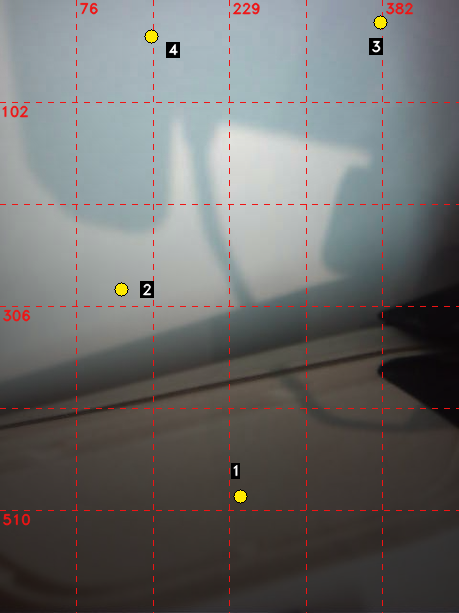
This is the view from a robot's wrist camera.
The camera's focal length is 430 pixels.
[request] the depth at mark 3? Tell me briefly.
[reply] The camera is separated from mark 3 by 8.3 cm.
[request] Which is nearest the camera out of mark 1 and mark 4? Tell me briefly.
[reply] Between mark 1 and mark 4, the one that comes first in depth is mark 4.
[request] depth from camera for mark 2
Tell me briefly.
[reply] From the lens, mark 2 is about 10.8 cm away.
